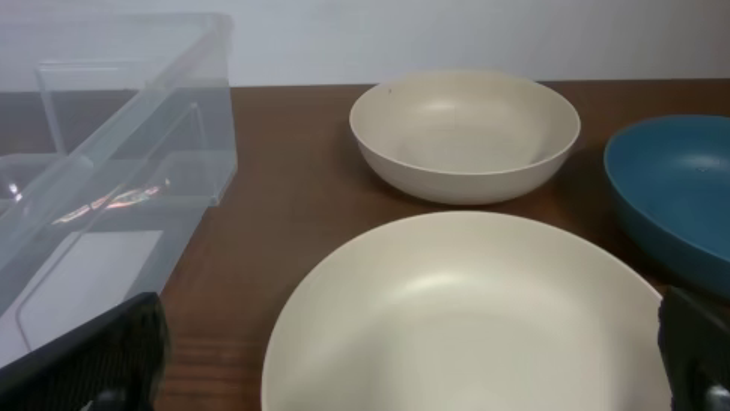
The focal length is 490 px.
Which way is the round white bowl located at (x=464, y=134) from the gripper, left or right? right
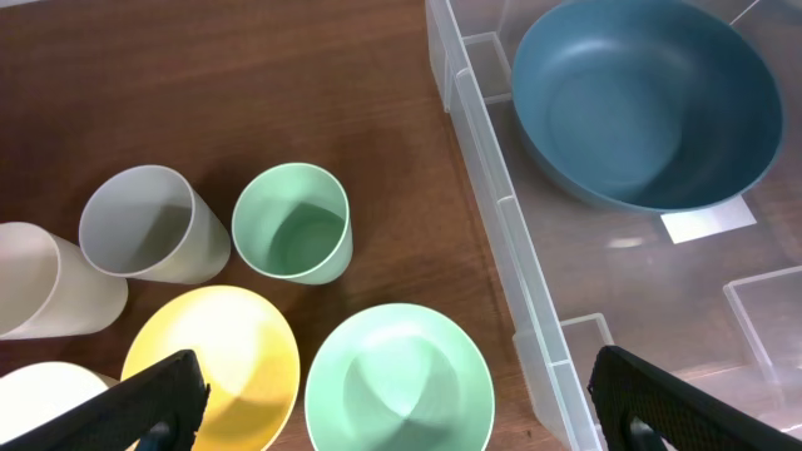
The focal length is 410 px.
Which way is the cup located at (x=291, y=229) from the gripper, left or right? left
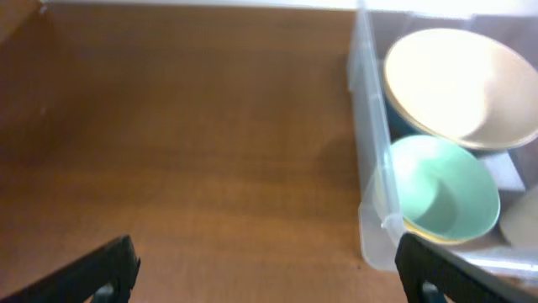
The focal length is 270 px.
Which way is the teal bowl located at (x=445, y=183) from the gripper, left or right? right
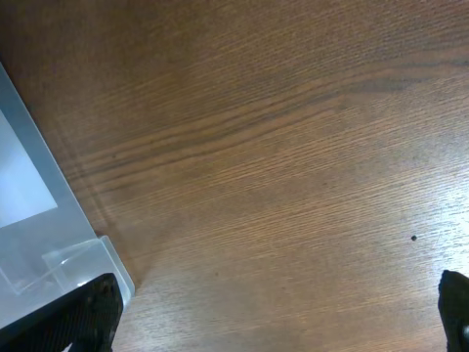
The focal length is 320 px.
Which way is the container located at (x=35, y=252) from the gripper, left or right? left
